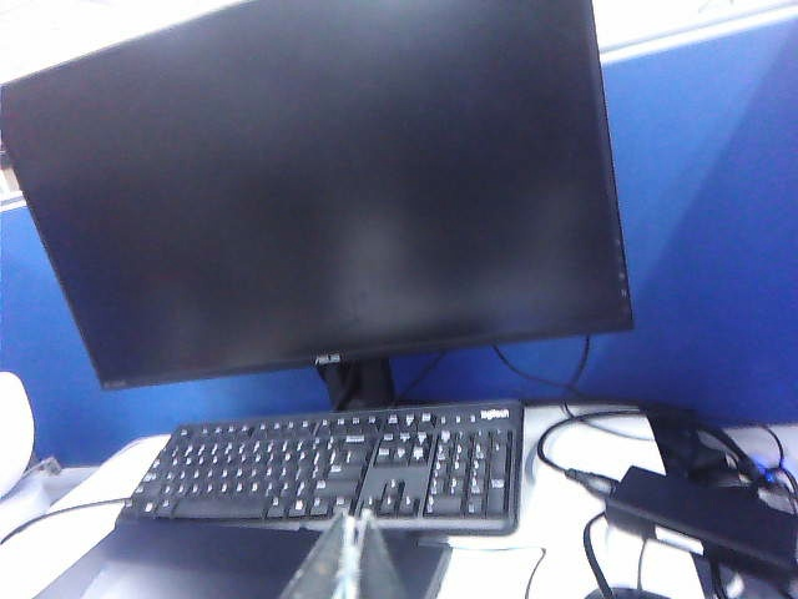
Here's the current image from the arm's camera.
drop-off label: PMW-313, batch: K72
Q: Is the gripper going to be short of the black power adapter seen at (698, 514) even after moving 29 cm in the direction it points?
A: No.
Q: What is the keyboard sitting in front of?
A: The keyboard is in front of the monitor.
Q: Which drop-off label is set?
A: PMW-313
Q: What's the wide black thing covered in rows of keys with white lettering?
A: It's a Logitech computer keyboard.
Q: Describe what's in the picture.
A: A desk with a large dark monitor, a black keyboard, and a black box with cables on the right, against a blue partition, with gripper tips at the bottom edge.
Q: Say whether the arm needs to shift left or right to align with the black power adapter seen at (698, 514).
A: right
